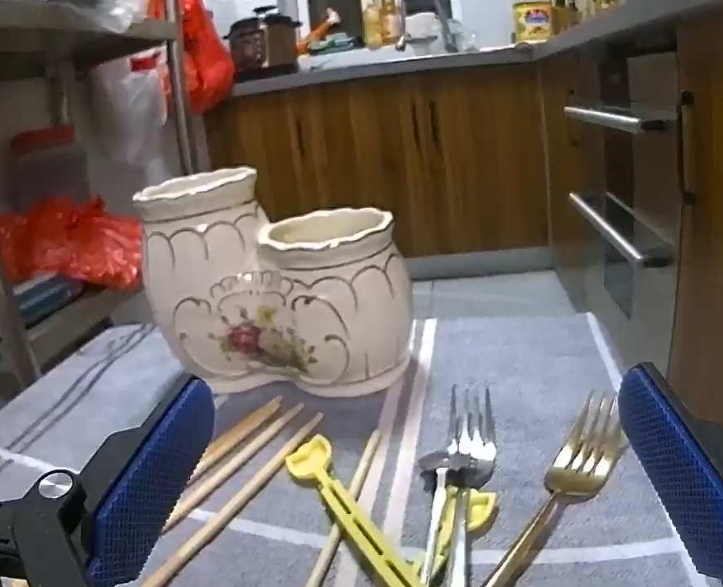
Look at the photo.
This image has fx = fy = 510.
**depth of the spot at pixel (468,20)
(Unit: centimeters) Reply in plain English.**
The camera is 192.9 cm from the spot at pixel (468,20).

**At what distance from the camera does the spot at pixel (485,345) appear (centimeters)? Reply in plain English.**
The spot at pixel (485,345) sits about 33.1 cm away.

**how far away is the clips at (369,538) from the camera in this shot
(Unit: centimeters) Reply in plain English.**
Looks like 18.3 cm.

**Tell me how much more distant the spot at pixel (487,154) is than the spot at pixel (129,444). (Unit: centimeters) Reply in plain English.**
By about 154.1 cm.

